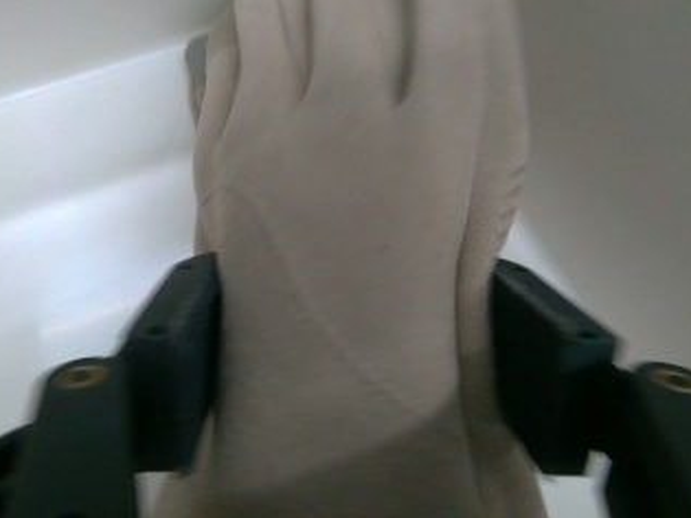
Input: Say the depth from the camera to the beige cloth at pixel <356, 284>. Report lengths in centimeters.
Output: 9.5 cm.
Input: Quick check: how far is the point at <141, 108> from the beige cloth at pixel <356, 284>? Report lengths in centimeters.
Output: 12.4 cm.
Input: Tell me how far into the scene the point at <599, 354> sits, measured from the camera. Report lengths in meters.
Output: 0.076 m.
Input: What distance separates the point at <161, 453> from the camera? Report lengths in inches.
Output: 2.9 in.
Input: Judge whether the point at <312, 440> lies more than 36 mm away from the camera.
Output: Yes.
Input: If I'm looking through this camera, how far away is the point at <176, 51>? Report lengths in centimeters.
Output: 17.9 cm.
